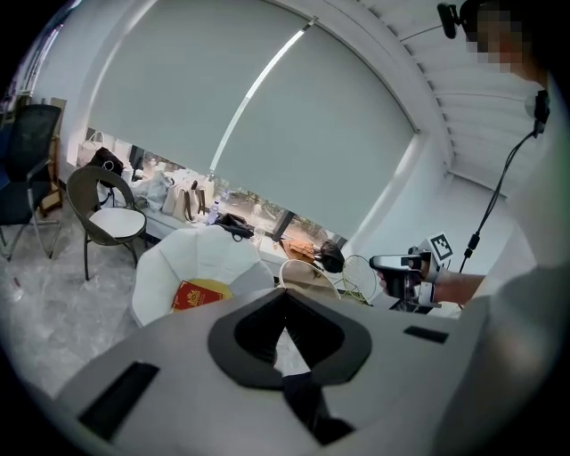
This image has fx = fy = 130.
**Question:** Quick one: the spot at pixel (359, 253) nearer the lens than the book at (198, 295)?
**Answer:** No

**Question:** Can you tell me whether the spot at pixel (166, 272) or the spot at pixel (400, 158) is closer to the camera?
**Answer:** The spot at pixel (166, 272)

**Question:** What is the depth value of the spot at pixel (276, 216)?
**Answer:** 1.68 m

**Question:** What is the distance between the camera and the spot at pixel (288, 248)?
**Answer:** 1.39 m

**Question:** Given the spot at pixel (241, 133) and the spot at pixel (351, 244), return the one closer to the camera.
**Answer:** The spot at pixel (241, 133)

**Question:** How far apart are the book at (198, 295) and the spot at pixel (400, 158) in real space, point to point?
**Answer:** 2.39 m

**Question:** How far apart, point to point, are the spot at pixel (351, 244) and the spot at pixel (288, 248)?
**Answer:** 0.86 m

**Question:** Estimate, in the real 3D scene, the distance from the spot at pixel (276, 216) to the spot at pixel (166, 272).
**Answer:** 1.27 m

